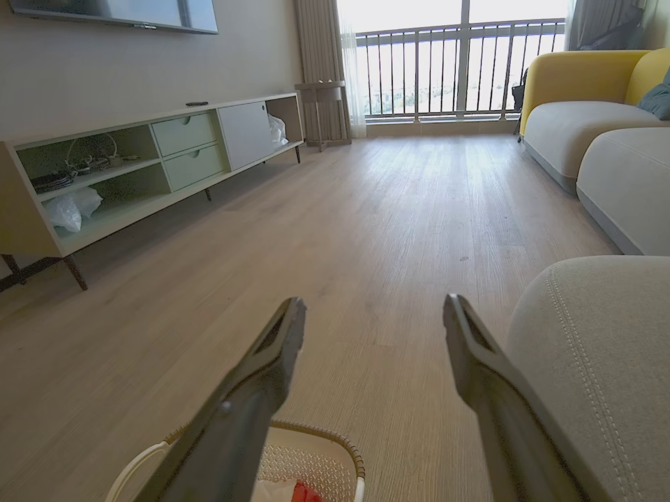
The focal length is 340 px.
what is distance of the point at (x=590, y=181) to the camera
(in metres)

1.2 m

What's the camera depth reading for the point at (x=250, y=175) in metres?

2.5 m

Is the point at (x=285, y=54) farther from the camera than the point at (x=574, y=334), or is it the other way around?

the point at (x=285, y=54)

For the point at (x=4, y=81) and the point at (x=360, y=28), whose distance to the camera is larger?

the point at (x=360, y=28)

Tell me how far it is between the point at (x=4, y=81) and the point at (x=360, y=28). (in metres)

2.9 m

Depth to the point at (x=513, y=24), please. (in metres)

2.9 m

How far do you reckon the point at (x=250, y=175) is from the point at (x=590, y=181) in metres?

2.0 m

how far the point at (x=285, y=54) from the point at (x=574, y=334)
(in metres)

3.3 m

